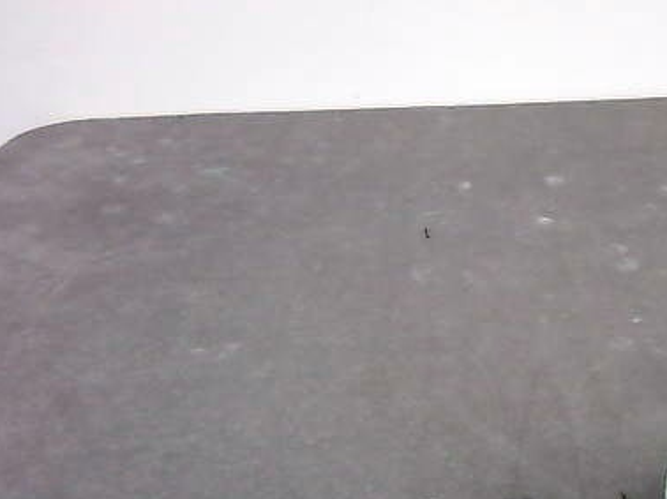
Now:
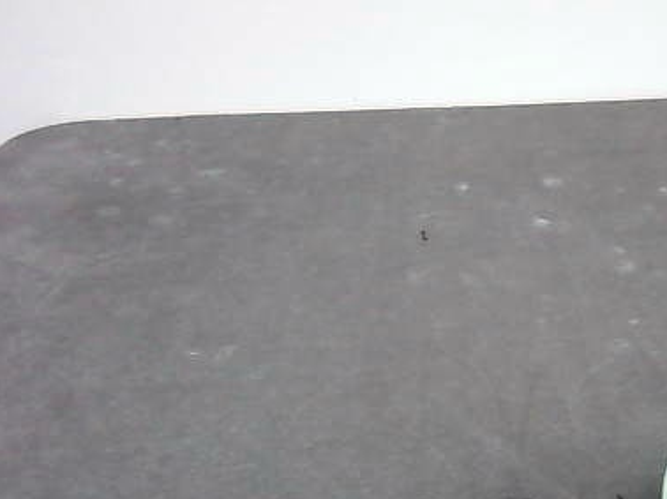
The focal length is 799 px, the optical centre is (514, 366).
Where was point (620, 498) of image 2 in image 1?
[622, 495]
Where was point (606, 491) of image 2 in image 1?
[608, 488]
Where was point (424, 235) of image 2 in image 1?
[427, 233]
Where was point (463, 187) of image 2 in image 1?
[465, 186]
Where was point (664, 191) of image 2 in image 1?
[666, 190]
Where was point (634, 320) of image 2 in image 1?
[636, 318]
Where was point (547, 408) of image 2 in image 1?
[550, 405]
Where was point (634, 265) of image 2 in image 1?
[636, 263]
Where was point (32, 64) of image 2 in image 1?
[35, 62]
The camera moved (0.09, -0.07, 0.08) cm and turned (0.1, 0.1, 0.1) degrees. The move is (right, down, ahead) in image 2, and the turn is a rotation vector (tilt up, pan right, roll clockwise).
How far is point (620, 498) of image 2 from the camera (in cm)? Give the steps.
Match in image 1: (622, 495)
Lens distortion: small
Corrected for the turn = (622, 495) rotated by (-0.1, -0.1, -0.1) degrees = (621, 496)
Parallax in y = 496 − 498 = -2 px, too small to triangulate
Estimated depth ≈ 30.7 cm
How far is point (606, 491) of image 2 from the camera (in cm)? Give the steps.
Match in image 1: (608, 488)
Lens distortion: small
Corrected for the turn = (608, 488) rotated by (-0.1, -0.1, -0.1) degrees = (607, 489)
Parallax in y = 489 − 491 = -2 px, too small to triangulate
Estimated depth ≈ 30.9 cm
